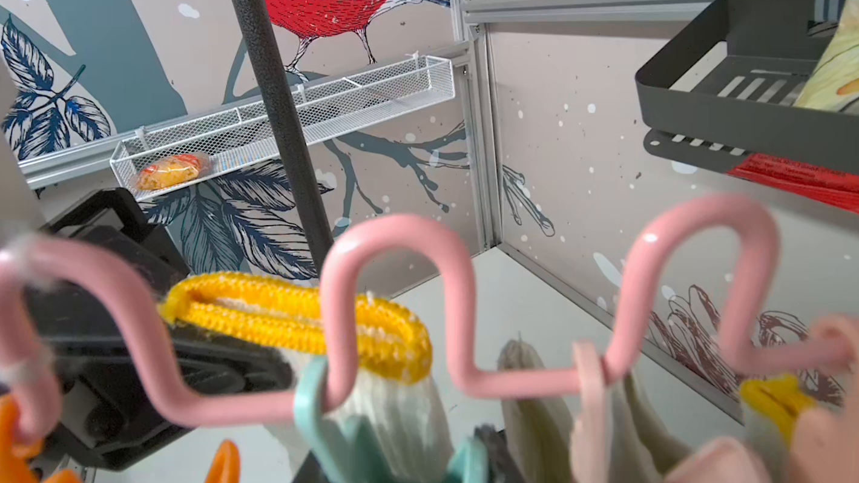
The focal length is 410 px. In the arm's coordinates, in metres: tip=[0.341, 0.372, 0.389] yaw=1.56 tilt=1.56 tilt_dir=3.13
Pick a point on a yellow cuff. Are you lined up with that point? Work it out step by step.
Yellow cuff: at (298, 324)
Where the gripper would land if lowered vertically: (406, 442)
Error right in the picture ≈ -0.023 m
Error up in the picture ≈ 0.015 m
Picture right, in the arm's axes = (cos(yaw), sin(yaw)) = (cos(1.56), sin(1.56)) = (0.011, 1.000)
Picture up, in the arm's axes = (-sin(yaw), cos(yaw)) = (-1.000, 0.011)
Move = error right * picture right + error up * picture up = -0.023 * (0.011, 1.000) + 0.015 * (-1.000, 0.011) = (-0.015, -0.023) m
New position = tip + move = (0.341, 0.372) + (-0.015, -0.023) = (0.326, 0.349) m
Length of the move = sqrt((-0.015)^2 + (-0.023)^2) = 0.027 m
Lined up (within 0.02 m)? 0.027 >= 0.02, so no
